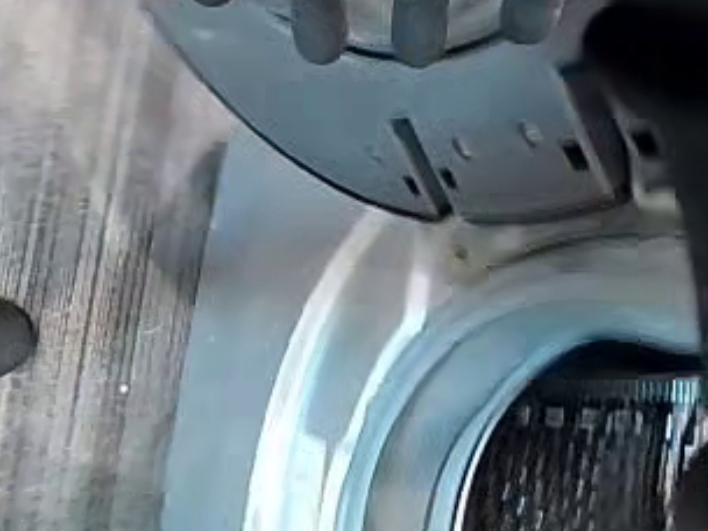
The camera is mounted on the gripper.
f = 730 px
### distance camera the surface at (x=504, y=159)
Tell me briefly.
From the lens, the surface at (x=504, y=159) is about 11.1 in away.

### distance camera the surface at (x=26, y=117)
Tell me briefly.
From the lens, the surface at (x=26, y=117) is about 21.5 in away.

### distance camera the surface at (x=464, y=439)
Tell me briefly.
From the lens, the surface at (x=464, y=439) is about 15.5 in away.

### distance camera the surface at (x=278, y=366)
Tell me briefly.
From the lens, the surface at (x=278, y=366) is about 18.0 in away.

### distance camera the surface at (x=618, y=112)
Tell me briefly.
From the lens, the surface at (x=618, y=112) is about 9.1 in away.

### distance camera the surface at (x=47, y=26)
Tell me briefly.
From the lens, the surface at (x=47, y=26) is about 21.6 in away.

